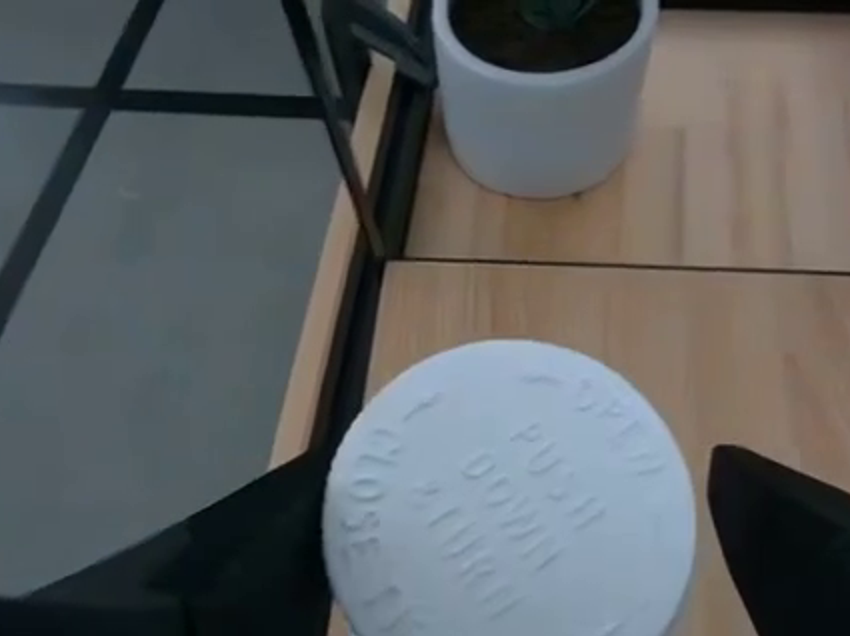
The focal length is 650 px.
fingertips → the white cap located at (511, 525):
3cm.
